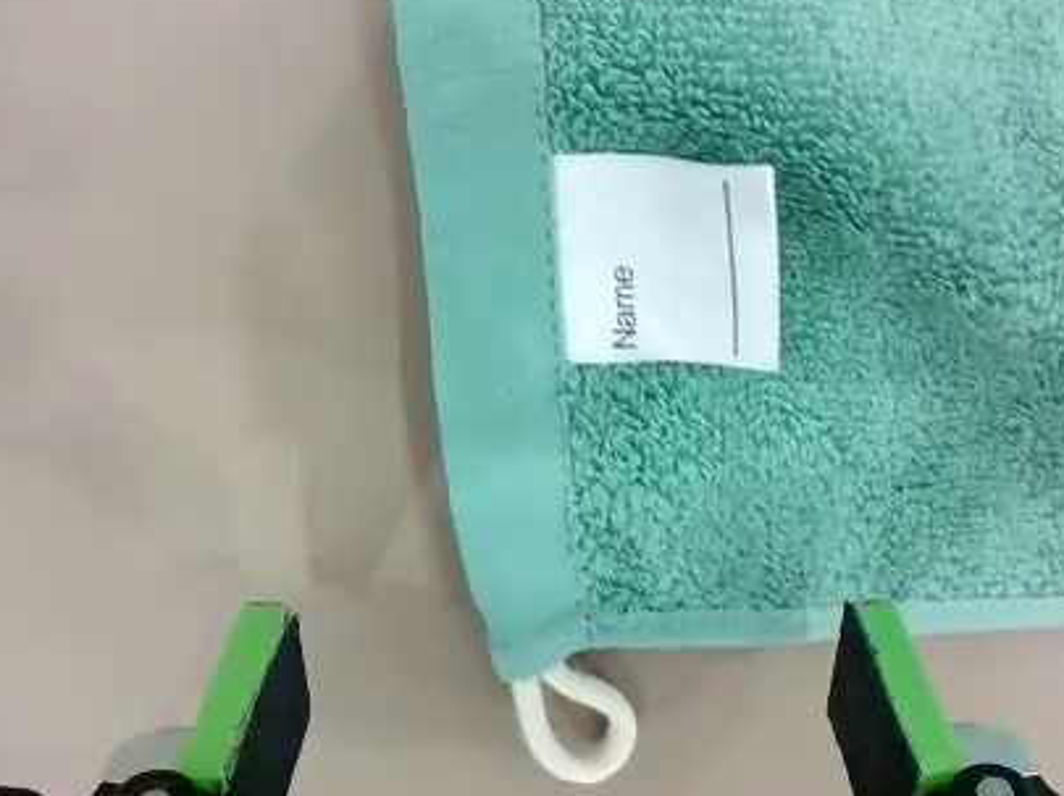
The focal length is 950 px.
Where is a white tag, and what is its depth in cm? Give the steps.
Location: (665, 256)
Edges: (555, 262), (778, 262)
Apparent span = 778 - 555 = 223 px
Actual span ~ 3.2 cm
Distance from the camera = focal length * actual span / apparent span = 950 * 3.2 / 223 = 13.6 cm
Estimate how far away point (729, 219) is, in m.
0.130
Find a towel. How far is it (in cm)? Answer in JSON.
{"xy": [978, 72], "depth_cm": 12.3}
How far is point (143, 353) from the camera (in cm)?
14.2
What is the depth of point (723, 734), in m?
0.171
